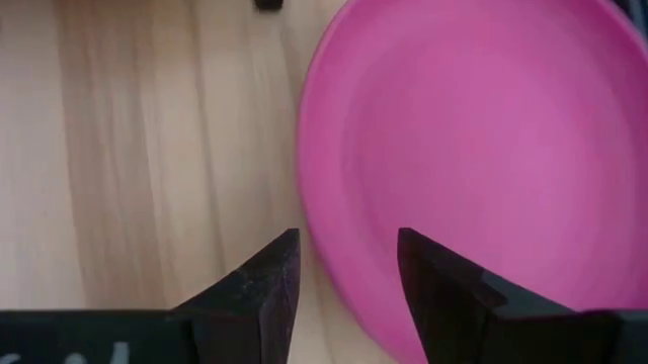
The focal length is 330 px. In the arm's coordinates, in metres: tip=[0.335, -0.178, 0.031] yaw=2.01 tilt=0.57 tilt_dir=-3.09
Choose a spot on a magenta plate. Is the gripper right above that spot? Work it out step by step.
Magenta plate: pixel (473, 116)
Spot straight below the gripper: (334, 239)
Offset right in the picture ≈ 0.074 m
Offset up in the picture ≈ 0.061 m
Picture right, in the arm's axes = (cos(yaw), sin(yaw)) = (cos(2.01), sin(2.01)) = (-0.425, 0.905)
Picture up, in the arm's axes = (-sin(yaw), cos(yaw)) = (-0.905, -0.425)
Move = offset right × picture right + offset up × picture up = 0.074 × (-0.425, 0.905) + 0.061 × (-0.905, -0.425) = (-0.087, 0.041) m
Target = tip + move = (0.335, -0.178) + (-0.087, 0.041) = (0.248, -0.137) m
Length of the move = √((-0.087)² + 0.041²) = 0.096 m
Lined up (within 0.02 m)? 0.096 ≥ 0.02, so no
